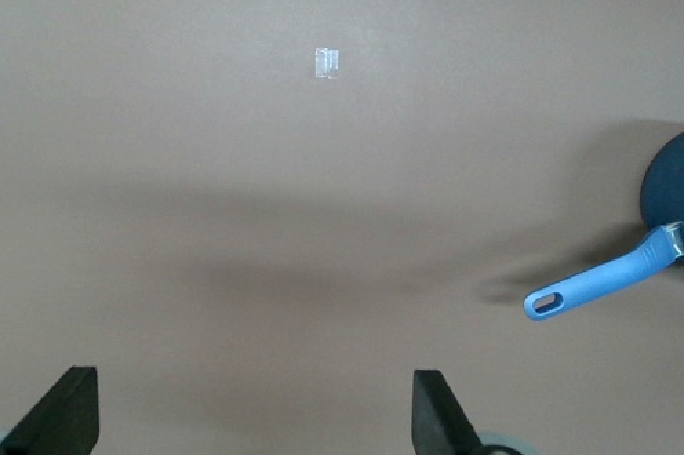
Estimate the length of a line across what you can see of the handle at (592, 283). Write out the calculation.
True span ≈ 16.8 cm
Opposite edges: (529, 317), (682, 237)
Span in pixels = sqrt((682 - 529)^2 + (317 - 237)^2) = 173 px
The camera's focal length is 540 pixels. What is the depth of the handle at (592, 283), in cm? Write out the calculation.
Depth = focal length * true span / span in pixels = 540 * 16.8 / 173 = 52.4 cm
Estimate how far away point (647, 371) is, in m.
0.61
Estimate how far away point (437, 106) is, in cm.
56.8
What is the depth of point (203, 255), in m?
0.60
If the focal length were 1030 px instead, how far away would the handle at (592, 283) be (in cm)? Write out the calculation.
Depth = focal length * true span / span in pixels = 1030 * 16.8 / 173 = 100.0 cm
